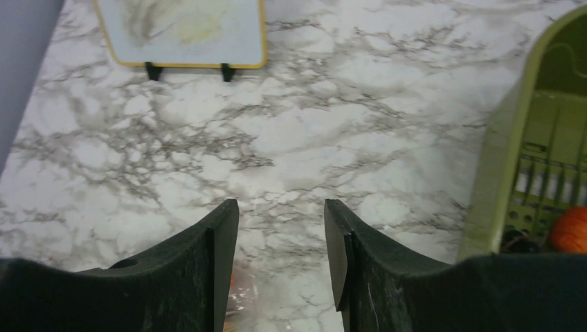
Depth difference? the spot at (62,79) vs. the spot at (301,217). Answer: 16.0 cm
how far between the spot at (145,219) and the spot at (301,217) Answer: 26.3 cm
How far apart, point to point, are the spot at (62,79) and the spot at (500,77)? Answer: 78.6 cm
